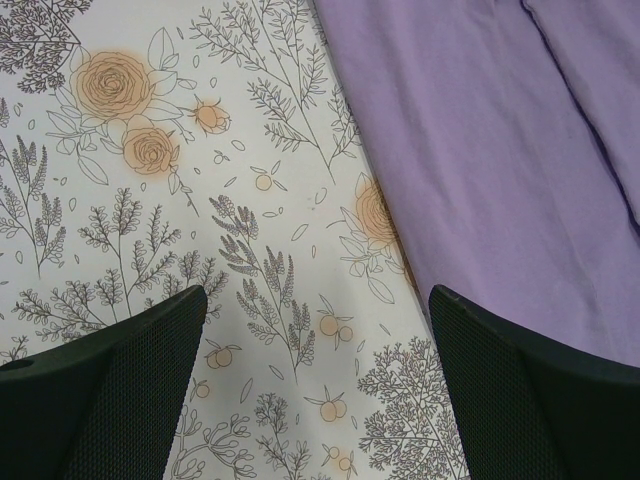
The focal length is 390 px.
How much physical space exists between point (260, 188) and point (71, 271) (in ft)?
0.35

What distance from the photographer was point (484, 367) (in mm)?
100

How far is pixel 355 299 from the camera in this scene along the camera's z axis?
22.6 centimetres

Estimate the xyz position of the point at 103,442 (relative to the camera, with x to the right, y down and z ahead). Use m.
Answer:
(-0.045, 0.041, 0.080)

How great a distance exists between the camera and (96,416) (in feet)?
0.25

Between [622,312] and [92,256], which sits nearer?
[92,256]

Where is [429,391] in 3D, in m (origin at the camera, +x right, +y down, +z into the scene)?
(0.064, 0.086, 0.228)

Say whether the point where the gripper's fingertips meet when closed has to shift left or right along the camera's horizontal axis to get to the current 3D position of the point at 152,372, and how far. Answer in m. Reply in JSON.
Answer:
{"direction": "left", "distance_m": 0.042}

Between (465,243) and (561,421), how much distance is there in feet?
0.56

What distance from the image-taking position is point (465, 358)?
112 mm

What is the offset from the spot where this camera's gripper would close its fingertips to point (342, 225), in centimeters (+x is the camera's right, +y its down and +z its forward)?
(1.4, -3.0, 8.0)

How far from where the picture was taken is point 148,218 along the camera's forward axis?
8.32 inches

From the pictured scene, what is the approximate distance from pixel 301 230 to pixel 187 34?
0.13m

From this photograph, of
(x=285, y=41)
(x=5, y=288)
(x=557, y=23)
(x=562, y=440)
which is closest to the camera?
(x=562, y=440)

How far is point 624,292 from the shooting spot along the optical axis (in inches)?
9.86

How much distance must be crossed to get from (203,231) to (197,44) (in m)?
0.11

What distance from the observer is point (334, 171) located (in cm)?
23.1

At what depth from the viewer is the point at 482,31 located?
24.7 cm

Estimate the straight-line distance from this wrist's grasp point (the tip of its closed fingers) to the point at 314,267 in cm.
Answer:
7.5

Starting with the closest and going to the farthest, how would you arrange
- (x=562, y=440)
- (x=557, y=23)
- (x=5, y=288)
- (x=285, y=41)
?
(x=562, y=440)
(x=5, y=288)
(x=285, y=41)
(x=557, y=23)

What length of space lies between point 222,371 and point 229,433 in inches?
1.29

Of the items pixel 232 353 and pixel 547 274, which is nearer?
pixel 232 353

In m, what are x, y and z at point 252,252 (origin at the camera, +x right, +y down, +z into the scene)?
(-0.038, 0.004, 0.219)

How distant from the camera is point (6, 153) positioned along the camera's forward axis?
0.20 m

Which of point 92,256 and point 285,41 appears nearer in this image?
point 92,256

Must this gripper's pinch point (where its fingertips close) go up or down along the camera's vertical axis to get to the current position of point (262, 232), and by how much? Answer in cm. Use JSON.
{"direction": "up", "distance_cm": 2.6}

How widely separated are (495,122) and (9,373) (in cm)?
26.1
